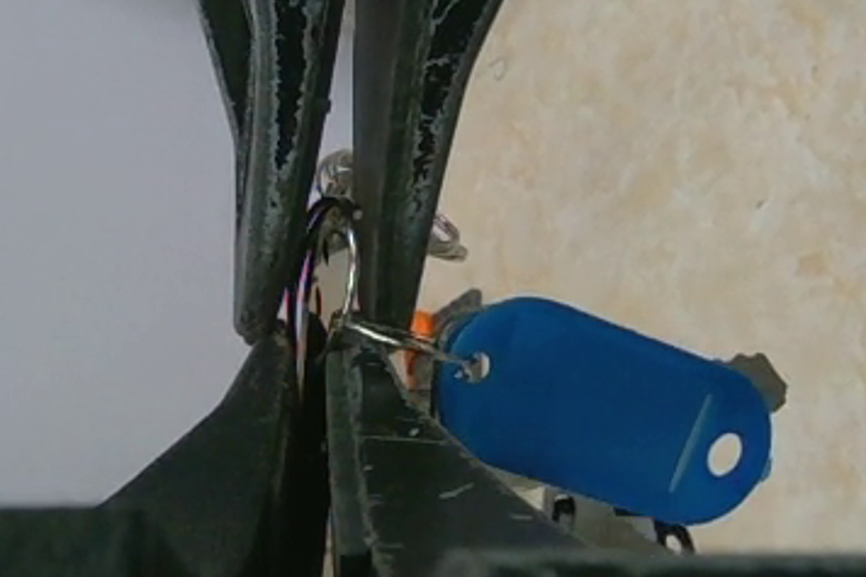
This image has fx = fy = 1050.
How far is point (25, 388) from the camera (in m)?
0.824
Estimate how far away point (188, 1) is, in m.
1.060
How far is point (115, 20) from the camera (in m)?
1.014
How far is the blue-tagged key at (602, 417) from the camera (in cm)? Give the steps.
Real size ≈ 2.1 cm
Endpoints: (575, 496), (632, 333)
Size in the image = √((632 - 575)² + (496 - 333)²) = 173 px
Depth = focal length × real size / size in the image = 1050 × 2.1 / 173 = 12.7 cm
